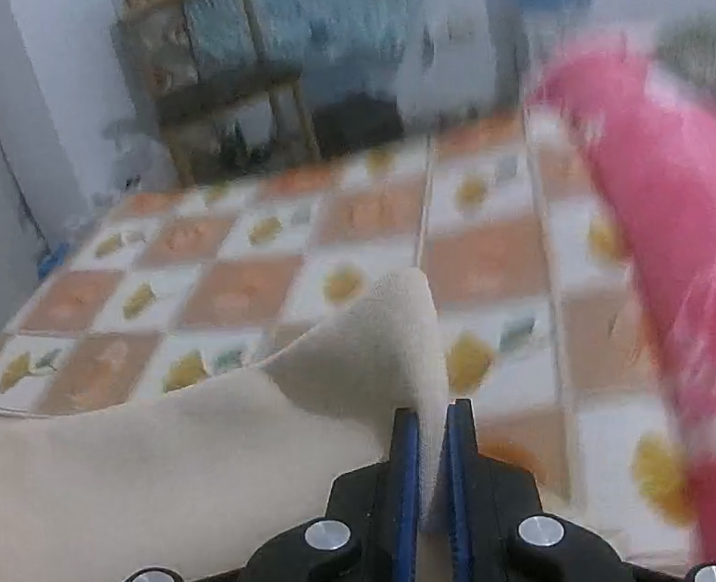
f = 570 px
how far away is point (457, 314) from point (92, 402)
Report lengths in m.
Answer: 0.274 meters
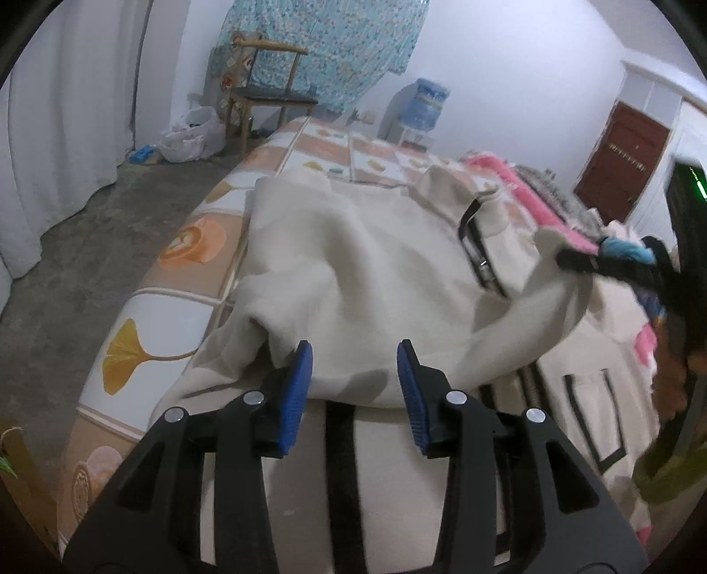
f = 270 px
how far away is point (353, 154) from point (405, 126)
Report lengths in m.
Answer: 1.539 meters
